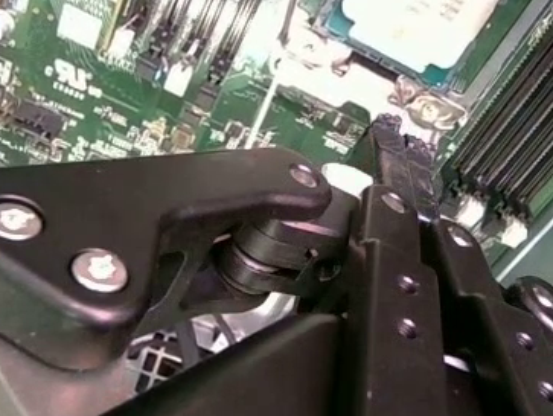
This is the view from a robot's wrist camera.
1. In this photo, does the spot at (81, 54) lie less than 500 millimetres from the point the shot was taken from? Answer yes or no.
Yes
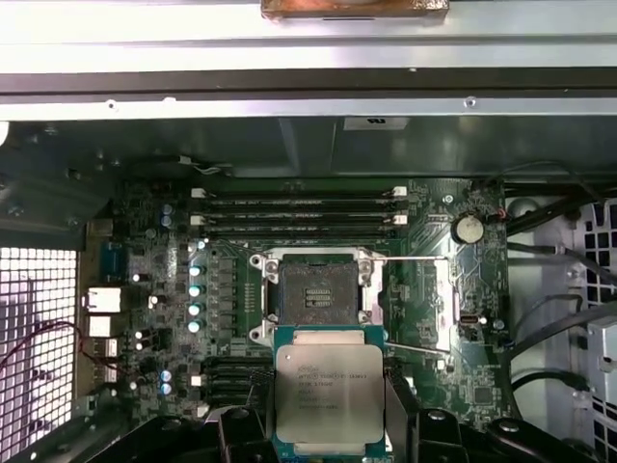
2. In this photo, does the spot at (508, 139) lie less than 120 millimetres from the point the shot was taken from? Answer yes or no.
No
